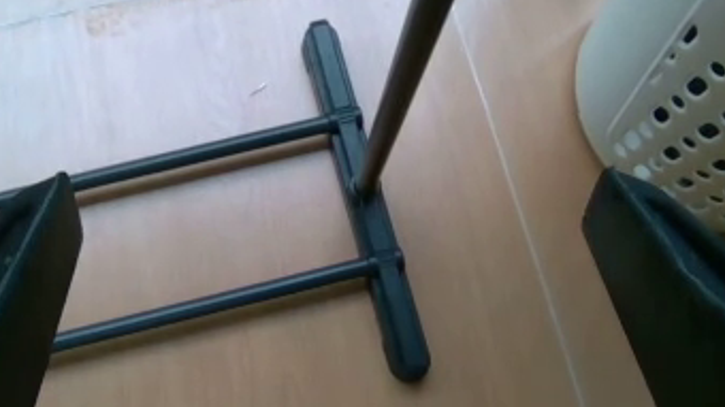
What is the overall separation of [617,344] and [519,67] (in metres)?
0.329

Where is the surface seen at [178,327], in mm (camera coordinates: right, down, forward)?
(-194, 129, 705)

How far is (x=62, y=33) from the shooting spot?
787 mm

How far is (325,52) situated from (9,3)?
0.384 meters

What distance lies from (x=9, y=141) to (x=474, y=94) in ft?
1.740

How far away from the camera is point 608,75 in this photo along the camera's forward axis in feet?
2.361

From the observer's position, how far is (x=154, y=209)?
73.8 centimetres

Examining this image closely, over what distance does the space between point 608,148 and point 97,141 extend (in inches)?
21.73

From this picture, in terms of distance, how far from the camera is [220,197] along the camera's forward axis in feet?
2.462

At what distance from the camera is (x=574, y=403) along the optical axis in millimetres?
733

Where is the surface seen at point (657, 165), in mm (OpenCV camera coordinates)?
(278, -36, 698)

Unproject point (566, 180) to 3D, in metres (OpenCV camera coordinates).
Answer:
(0.222, -0.025, 0.804)

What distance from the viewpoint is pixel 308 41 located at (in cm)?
79.2

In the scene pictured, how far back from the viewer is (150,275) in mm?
716

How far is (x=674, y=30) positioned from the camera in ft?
1.878

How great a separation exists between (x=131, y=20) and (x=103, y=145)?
0.528 feet

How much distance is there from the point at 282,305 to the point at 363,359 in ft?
0.330

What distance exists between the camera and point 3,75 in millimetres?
764
